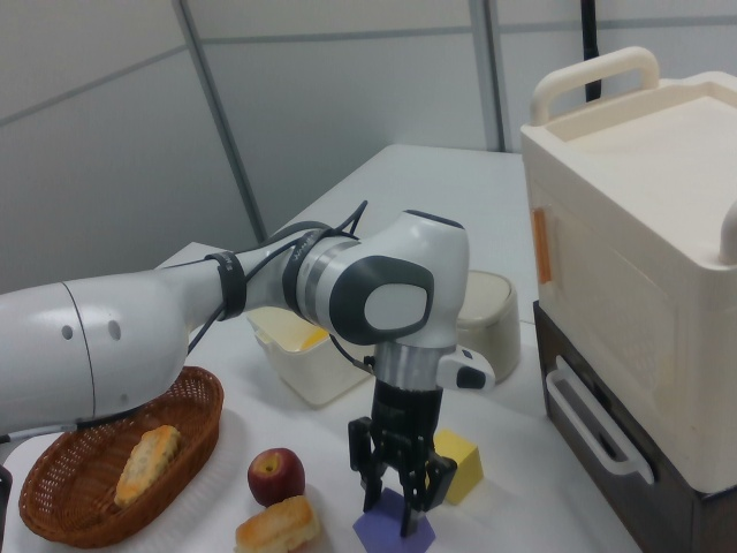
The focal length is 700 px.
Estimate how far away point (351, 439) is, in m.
0.811
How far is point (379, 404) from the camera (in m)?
0.745
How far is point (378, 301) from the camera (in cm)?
63.8
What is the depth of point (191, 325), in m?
0.647
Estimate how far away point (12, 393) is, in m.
0.475
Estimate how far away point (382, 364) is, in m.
0.727
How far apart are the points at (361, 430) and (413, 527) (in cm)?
12.1
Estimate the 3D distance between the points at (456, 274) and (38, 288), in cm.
37.9
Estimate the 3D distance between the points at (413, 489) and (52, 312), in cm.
43.0
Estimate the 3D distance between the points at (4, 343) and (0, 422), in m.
0.054
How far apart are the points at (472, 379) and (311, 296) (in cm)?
19.8
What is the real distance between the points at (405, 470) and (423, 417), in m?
0.066
